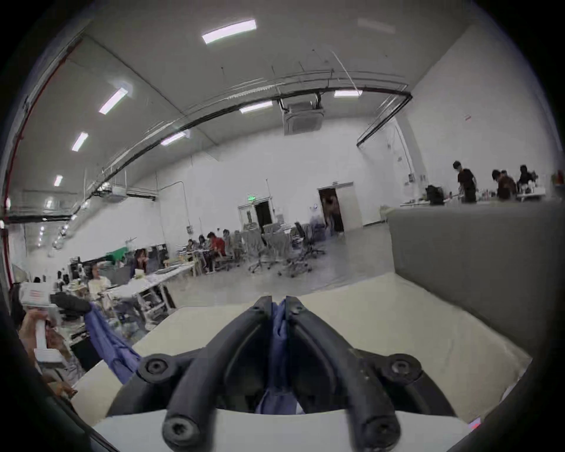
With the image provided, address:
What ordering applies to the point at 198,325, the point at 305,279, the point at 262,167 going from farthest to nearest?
the point at 262,167 → the point at 305,279 → the point at 198,325

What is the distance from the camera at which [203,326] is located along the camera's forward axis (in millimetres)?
987

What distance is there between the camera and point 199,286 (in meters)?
3.735

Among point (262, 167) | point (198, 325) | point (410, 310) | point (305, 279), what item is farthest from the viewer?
point (262, 167)

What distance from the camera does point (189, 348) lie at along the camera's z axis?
28.80 inches

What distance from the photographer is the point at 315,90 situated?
2.846 metres

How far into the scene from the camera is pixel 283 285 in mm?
2867

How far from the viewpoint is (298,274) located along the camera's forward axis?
3.246 metres

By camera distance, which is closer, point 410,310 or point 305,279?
point 410,310

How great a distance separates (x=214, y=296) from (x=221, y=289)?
0.971 ft

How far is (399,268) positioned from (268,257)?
355.2cm

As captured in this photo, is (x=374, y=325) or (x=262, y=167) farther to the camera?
(x=262, y=167)

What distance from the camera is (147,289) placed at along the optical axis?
134.9 cm

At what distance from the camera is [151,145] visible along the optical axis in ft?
10.565

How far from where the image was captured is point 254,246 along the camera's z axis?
13.567 ft

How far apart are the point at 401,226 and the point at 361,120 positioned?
22.059 ft

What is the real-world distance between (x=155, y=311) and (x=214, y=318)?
951 mm

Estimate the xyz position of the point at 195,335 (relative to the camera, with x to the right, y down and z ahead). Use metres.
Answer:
(-0.583, 0.736, 0.872)

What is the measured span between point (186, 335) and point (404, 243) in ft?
5.403

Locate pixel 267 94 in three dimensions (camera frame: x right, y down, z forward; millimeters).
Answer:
(-331, -2945, 2980)

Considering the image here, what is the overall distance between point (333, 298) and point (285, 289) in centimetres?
174.1

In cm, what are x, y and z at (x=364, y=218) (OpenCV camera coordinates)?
(325.0, -31.6, 613.4)

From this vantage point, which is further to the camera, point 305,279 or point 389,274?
point 305,279
